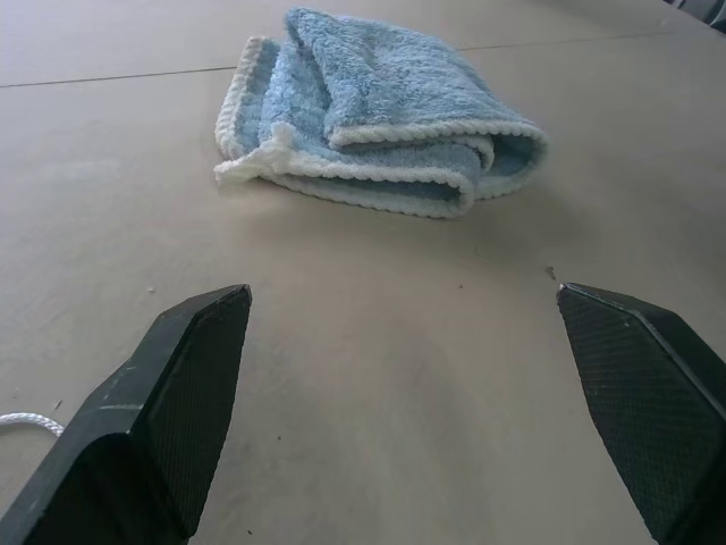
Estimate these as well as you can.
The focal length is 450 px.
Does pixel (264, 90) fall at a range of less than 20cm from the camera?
No
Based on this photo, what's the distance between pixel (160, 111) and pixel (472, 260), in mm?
~176mm
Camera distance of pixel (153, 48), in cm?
~27.4cm
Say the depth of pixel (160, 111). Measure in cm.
~23.1cm
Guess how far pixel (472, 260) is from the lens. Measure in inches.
~8.0in
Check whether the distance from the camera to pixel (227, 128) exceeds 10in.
No
